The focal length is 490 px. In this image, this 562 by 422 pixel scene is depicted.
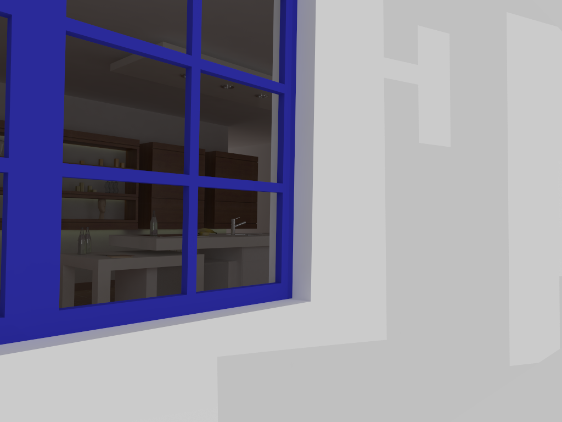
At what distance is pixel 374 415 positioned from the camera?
1.91 m

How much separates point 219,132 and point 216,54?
3.49 meters

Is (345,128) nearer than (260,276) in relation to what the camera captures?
Yes

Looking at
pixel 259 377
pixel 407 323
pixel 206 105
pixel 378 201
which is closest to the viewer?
pixel 259 377

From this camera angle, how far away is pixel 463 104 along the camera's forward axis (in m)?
2.50

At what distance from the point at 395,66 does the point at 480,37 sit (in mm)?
956

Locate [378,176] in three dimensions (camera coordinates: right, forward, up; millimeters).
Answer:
(388, 1928, 136)

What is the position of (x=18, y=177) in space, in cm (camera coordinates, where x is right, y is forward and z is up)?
(-56, 105, 7)

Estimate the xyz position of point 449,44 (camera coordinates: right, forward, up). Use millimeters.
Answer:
(827, 2384, 816)

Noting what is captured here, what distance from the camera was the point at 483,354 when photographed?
2709 millimetres

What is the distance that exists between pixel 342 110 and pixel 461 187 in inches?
41.0

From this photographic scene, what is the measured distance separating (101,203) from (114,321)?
5.41 metres

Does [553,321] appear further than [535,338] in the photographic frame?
Yes

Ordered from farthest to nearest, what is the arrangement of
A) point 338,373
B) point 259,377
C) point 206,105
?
1. point 206,105
2. point 338,373
3. point 259,377

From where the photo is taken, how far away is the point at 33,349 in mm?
992

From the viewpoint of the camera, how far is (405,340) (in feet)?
6.84

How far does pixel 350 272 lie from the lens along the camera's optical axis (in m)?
1.79

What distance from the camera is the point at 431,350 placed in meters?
2.26

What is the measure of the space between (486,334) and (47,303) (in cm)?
240

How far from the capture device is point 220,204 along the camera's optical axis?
24.7 feet

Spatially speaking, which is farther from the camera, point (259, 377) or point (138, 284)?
point (138, 284)

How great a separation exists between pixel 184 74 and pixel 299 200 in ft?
11.2

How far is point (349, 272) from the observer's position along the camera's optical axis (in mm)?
1786
